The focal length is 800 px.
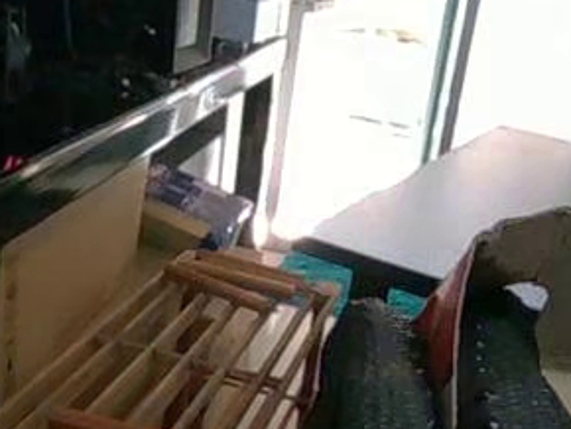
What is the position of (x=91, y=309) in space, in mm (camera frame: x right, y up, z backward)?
(-257, -130, -1088)

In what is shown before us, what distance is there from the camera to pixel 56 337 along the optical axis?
979mm

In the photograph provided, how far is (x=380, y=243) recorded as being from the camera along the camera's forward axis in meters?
0.69

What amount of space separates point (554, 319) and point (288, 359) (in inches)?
39.07

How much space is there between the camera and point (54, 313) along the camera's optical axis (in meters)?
0.96

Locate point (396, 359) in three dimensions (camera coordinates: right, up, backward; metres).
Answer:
(0.012, -0.015, -0.083)

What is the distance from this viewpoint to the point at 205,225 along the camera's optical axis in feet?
4.41

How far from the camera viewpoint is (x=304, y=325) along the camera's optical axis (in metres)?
1.13

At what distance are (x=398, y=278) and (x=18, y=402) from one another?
1.405 feet

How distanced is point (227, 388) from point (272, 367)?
0.229 ft

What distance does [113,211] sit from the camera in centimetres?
109.6

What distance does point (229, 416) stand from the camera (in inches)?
32.75

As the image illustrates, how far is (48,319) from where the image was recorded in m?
0.94

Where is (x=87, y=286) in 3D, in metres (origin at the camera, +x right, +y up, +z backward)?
(-0.254, -0.096, -1.057)

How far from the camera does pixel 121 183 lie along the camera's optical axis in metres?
1.11
